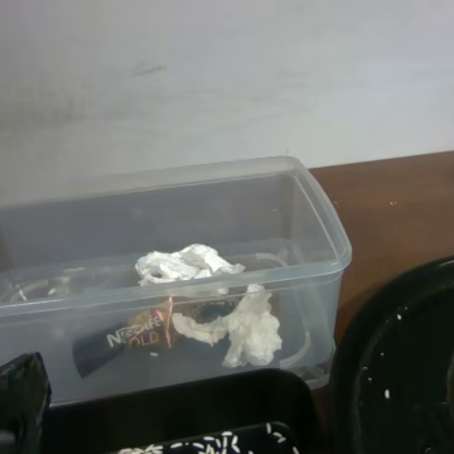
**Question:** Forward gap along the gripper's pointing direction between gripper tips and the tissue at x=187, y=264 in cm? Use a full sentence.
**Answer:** The remaining forward travel before the fingers are even with the tissue at x=187, y=264 is 26.1 cm.

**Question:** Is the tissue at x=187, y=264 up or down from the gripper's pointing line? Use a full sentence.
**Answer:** To aim directly at the tissue at x=187, y=264, the end effector must shift, in its own frame, down.

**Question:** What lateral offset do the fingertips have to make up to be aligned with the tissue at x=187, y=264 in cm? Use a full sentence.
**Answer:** The off-center distance of the tissue at x=187, y=264 from the gripper centerline is 5.9 cm left.

